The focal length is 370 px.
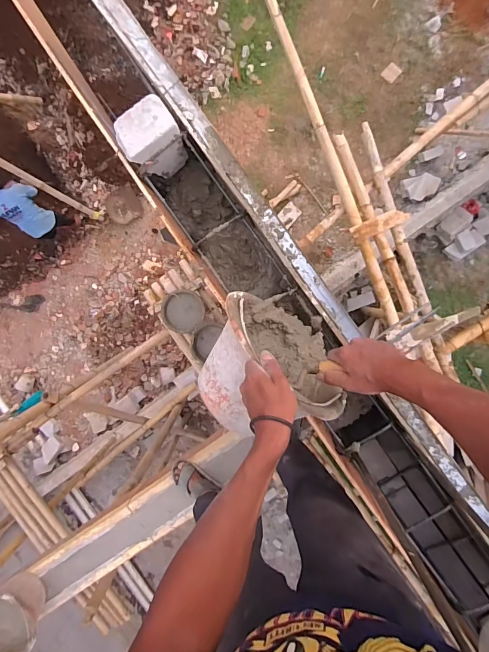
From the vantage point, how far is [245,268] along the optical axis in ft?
2.86

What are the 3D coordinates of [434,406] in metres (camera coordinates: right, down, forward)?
(0.214, 0.090, 0.433)

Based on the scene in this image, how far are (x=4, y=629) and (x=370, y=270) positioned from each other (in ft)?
7.86

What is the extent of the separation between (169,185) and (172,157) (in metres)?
0.11

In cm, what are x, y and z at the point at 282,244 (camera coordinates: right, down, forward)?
(7.3, -16.0, 71.6)

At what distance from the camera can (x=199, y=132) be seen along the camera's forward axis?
69.9 centimetres

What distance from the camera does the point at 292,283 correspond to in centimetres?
73.6

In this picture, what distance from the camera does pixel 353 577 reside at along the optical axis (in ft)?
1.98

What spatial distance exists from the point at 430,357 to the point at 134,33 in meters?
2.21

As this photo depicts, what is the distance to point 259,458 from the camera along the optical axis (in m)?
0.43

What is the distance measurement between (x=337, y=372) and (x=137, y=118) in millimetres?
579

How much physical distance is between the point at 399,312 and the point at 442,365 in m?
0.41

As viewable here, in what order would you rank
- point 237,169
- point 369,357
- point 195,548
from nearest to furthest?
point 195,548, point 369,357, point 237,169

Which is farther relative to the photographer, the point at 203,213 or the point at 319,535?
the point at 203,213

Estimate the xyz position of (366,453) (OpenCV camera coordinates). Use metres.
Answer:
(0.305, 0.319, 0.955)

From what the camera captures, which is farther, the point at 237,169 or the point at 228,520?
the point at 237,169

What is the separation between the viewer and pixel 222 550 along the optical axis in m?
0.40

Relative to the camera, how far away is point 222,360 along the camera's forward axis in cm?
60.9

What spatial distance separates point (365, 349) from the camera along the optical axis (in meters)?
0.53

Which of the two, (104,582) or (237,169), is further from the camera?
(104,582)

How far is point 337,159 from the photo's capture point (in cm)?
219.5

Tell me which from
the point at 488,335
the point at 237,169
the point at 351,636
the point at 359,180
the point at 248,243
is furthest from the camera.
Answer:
the point at 488,335

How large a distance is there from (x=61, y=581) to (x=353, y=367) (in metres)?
1.58
